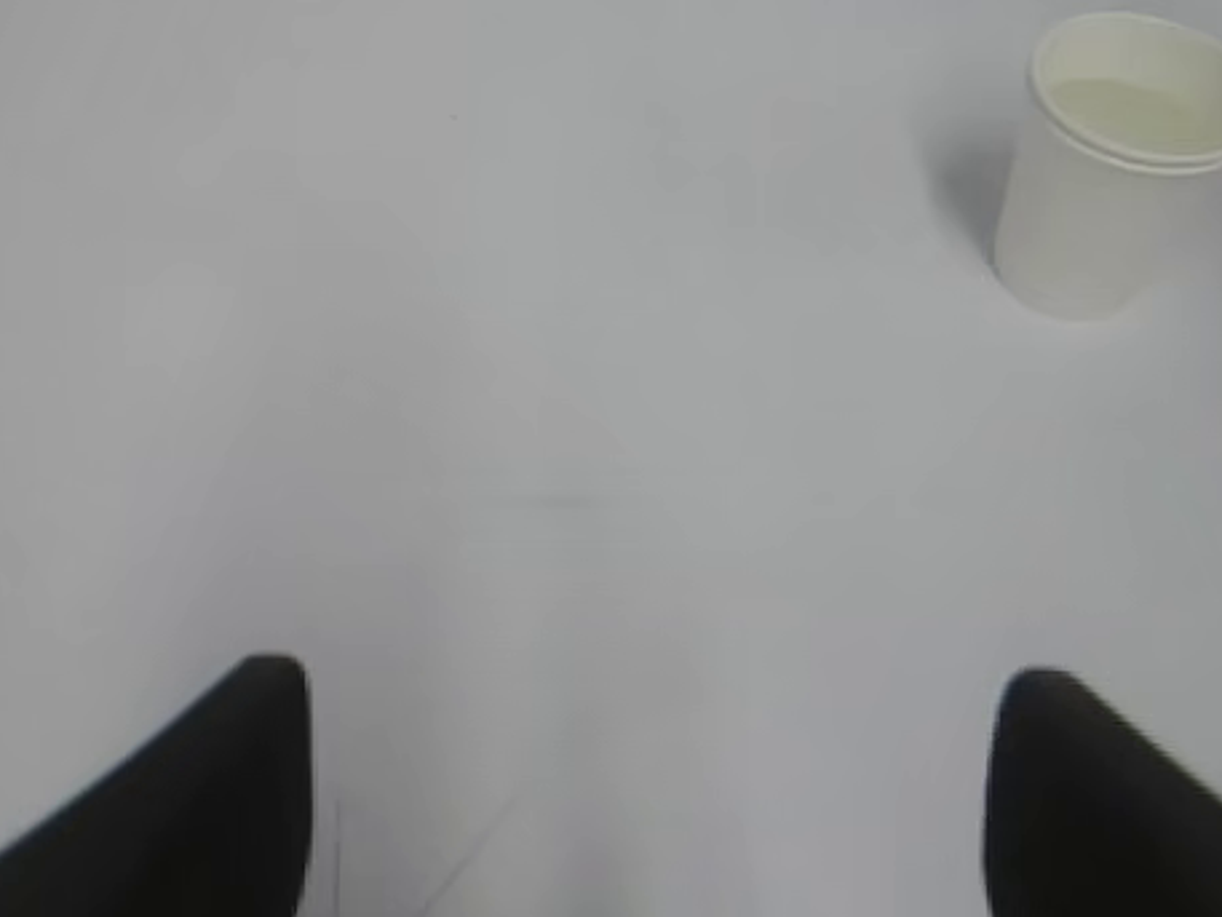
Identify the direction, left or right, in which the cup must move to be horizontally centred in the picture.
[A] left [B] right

[A]

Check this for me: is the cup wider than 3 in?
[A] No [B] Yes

[A]

